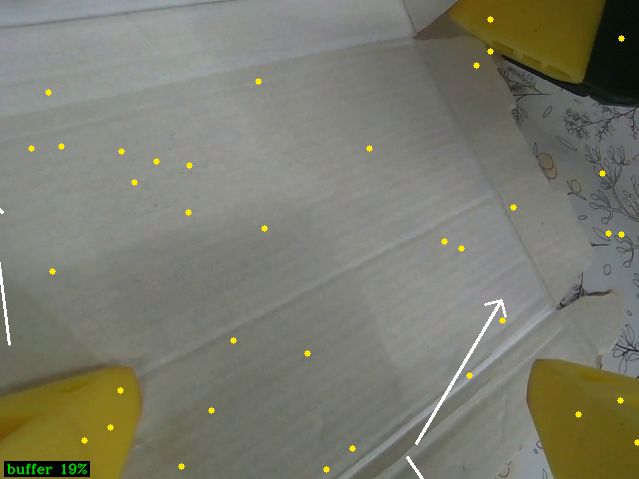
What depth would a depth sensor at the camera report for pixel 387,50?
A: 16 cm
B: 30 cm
A
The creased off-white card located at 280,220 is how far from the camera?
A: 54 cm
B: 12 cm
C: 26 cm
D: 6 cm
B
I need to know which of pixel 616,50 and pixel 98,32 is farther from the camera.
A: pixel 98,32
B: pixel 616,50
B
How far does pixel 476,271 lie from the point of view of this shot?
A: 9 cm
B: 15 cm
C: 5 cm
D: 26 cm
B
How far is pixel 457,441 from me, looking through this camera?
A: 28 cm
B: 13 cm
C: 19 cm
B
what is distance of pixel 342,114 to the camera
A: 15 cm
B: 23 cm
A
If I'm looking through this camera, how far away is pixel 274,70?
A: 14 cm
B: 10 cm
A
